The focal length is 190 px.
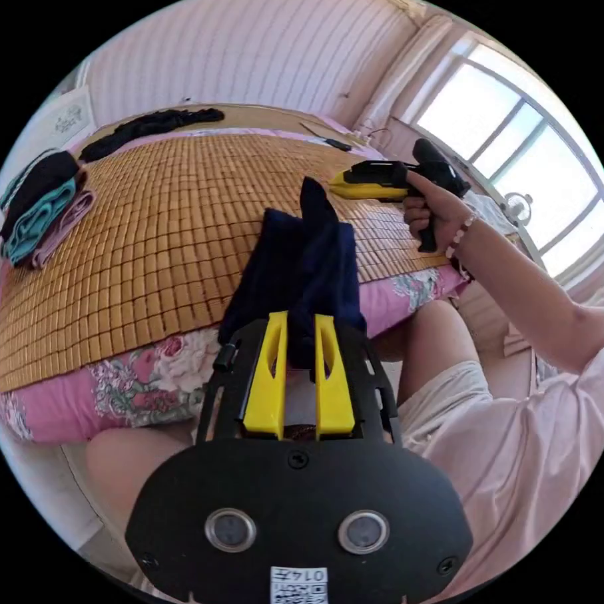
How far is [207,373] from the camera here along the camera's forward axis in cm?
25.2

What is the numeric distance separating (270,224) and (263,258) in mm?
84

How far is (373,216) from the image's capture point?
1.990 feet

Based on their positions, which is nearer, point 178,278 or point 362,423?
point 362,423

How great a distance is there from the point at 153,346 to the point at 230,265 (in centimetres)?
20.0

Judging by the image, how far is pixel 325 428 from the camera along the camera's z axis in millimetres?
57

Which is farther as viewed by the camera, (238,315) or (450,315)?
(450,315)

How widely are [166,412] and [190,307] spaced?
178 mm

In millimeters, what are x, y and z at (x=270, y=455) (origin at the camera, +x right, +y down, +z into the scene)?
(-10, 46, 44)

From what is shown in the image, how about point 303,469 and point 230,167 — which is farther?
point 230,167

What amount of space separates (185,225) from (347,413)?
44.5cm

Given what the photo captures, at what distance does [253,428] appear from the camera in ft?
0.188

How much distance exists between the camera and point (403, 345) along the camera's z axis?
525 mm

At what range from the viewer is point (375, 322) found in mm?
419

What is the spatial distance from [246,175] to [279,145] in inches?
15.22

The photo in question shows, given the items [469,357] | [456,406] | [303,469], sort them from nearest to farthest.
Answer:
[303,469] < [456,406] < [469,357]

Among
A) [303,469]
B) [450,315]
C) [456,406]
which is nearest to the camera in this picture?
[303,469]

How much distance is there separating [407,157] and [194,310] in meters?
2.360

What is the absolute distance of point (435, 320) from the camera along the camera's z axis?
1.383 ft

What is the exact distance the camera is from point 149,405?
0.207m

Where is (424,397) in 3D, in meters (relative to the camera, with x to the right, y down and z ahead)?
(0.245, 0.187, 0.294)

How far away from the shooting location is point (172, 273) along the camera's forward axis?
0.962 ft

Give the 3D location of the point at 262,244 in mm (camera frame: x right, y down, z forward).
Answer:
(-81, -117, 364)
